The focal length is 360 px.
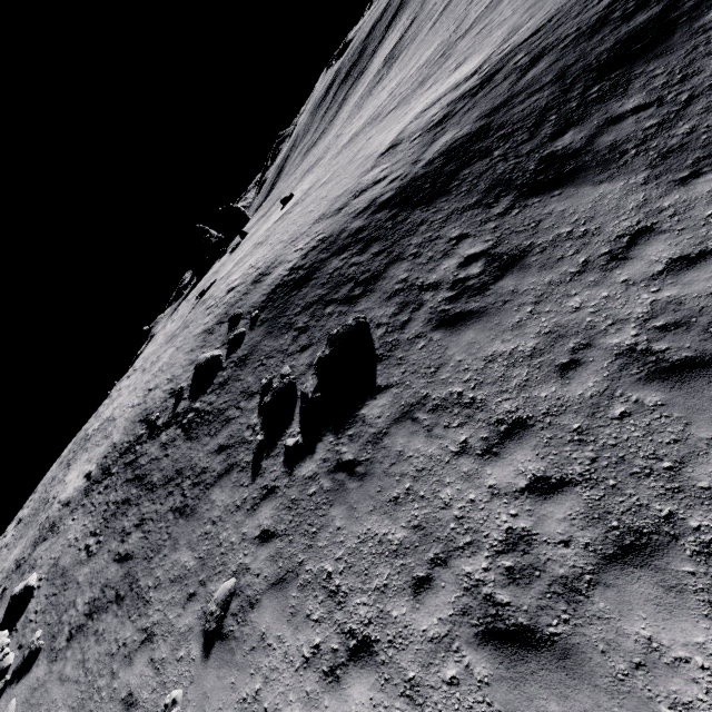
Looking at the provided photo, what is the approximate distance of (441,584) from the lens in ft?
17.2

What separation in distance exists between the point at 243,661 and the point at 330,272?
11.6 m

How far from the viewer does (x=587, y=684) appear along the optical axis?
3770mm

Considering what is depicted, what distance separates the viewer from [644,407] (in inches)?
191

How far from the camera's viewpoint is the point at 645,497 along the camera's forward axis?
4355 millimetres

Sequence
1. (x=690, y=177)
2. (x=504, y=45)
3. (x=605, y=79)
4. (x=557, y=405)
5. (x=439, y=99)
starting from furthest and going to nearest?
(x=439, y=99) > (x=504, y=45) > (x=605, y=79) > (x=690, y=177) > (x=557, y=405)

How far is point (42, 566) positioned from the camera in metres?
13.8

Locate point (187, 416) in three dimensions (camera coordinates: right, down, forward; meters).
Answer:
(-6.84, 2.46, 14.44)

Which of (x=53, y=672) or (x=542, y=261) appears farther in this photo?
(x=53, y=672)

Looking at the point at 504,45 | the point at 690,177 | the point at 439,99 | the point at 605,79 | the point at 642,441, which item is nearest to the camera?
the point at 642,441

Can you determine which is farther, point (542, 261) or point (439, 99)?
point (439, 99)

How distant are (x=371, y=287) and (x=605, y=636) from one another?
9432 millimetres

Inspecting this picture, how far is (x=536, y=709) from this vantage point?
3.90 metres

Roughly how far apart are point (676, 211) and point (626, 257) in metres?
1.06

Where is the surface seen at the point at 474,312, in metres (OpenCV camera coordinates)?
(2.64, -0.98, 7.95)

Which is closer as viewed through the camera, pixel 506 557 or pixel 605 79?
pixel 506 557

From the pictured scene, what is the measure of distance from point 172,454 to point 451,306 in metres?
11.3

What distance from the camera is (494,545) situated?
510cm

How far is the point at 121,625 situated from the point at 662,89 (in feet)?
58.9

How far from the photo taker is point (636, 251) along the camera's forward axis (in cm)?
619

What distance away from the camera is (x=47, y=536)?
52.3 ft

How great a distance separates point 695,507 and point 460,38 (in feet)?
89.2

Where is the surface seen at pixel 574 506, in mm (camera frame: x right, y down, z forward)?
(2926, 2018, 4766)
